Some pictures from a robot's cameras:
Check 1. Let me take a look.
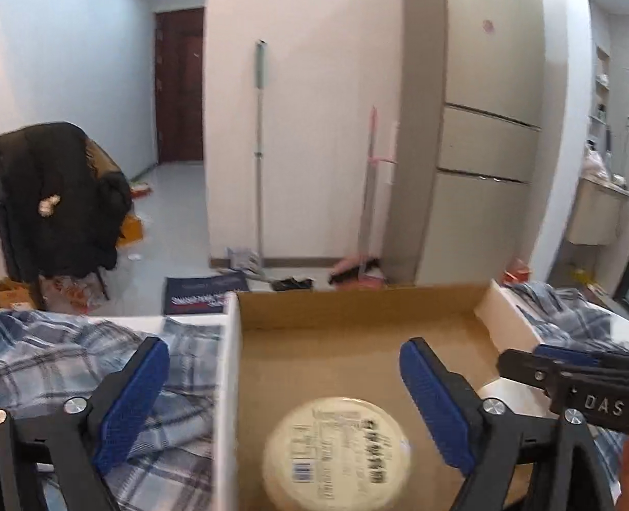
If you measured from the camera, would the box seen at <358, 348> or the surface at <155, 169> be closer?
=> box seen at <358, 348>
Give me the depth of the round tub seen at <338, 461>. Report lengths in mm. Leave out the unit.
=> 121
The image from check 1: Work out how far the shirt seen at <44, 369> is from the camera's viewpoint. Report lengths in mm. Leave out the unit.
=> 151
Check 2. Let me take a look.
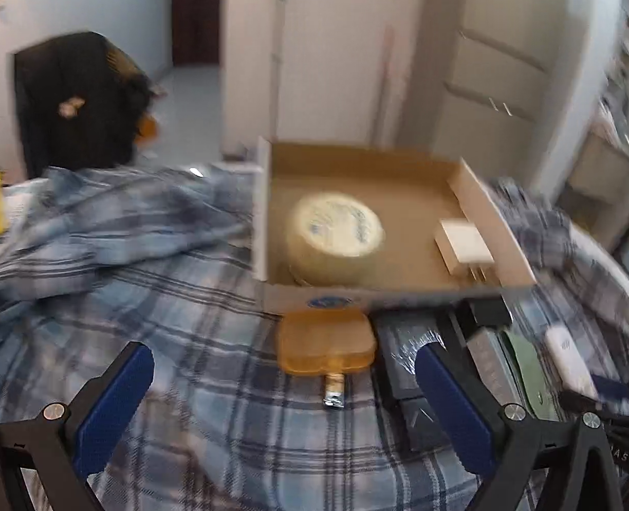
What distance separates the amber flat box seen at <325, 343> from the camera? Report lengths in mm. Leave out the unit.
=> 191
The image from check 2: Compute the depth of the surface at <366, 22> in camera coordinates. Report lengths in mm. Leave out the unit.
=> 1202
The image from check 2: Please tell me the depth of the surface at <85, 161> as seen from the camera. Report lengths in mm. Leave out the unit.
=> 1037
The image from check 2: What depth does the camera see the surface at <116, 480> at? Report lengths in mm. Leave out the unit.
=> 119
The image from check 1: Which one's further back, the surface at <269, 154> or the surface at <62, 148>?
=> surface at <269, 154>
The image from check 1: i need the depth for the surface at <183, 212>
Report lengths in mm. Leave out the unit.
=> 2351
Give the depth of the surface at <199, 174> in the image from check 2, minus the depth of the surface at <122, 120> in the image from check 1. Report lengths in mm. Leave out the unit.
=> -2294
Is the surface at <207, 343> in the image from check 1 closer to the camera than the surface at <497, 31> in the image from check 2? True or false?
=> true
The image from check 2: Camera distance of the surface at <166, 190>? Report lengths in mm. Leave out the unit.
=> 265
